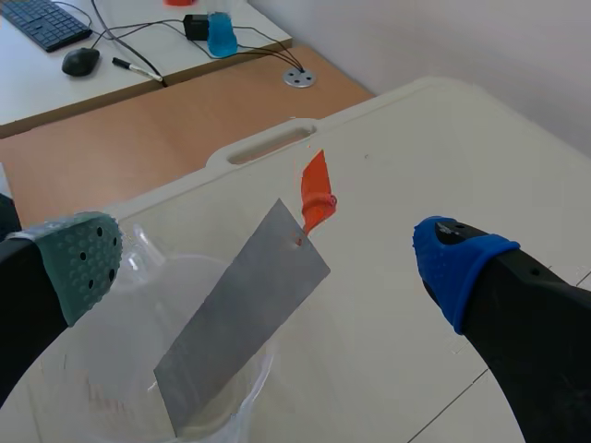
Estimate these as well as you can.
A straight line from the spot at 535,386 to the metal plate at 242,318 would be 128 mm long.
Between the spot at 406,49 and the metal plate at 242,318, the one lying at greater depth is the spot at 406,49.
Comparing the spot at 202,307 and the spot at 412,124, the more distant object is the spot at 412,124.
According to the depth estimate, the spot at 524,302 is 74 mm from the camera.
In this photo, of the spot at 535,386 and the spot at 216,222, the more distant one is the spot at 216,222.
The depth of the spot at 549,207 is 330 mm.
